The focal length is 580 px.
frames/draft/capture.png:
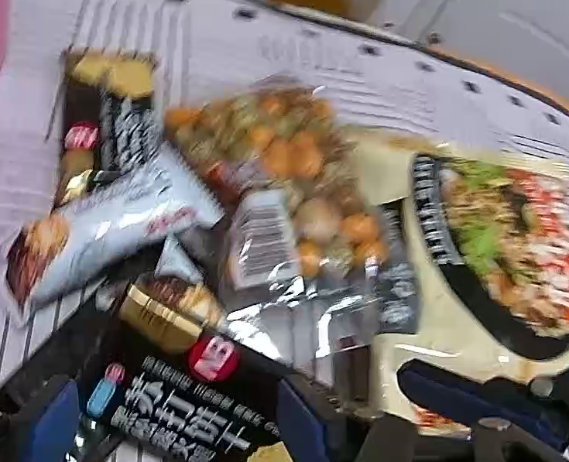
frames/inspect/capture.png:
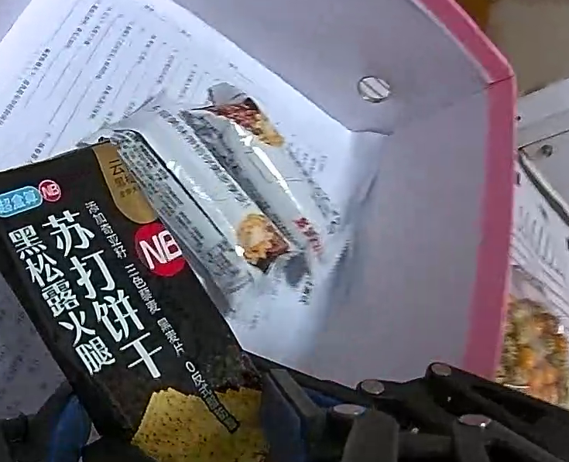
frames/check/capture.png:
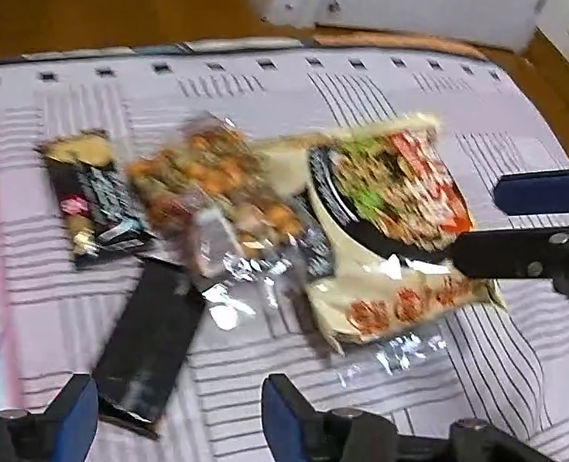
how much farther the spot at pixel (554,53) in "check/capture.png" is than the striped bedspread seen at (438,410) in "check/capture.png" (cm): 135.1
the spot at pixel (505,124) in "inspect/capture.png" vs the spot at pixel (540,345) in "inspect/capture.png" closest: spot at pixel (505,124) in "inspect/capture.png"
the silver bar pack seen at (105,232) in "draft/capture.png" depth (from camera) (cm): 23.8
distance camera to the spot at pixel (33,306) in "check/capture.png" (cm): 35.5
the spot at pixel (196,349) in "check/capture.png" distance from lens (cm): 36.9
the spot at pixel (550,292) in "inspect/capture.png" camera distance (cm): 46.2
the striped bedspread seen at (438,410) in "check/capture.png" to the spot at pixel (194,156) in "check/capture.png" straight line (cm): 25.5
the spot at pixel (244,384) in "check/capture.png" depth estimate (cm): 36.2
